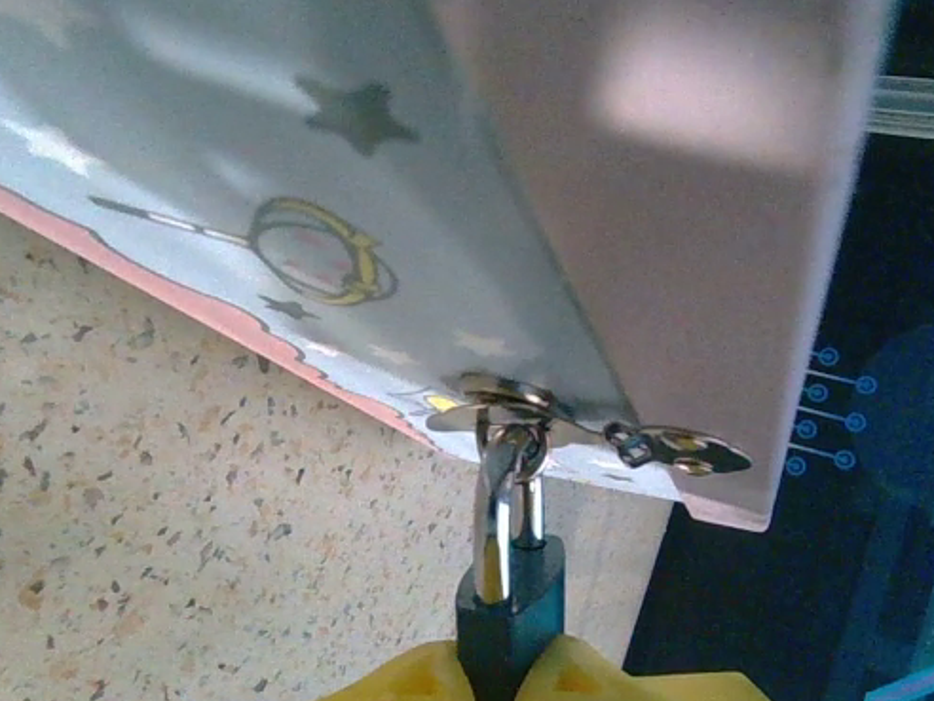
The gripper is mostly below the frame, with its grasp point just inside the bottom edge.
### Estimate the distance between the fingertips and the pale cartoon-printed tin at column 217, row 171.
6.8 cm

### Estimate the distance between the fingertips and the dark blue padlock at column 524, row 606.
1.6 cm

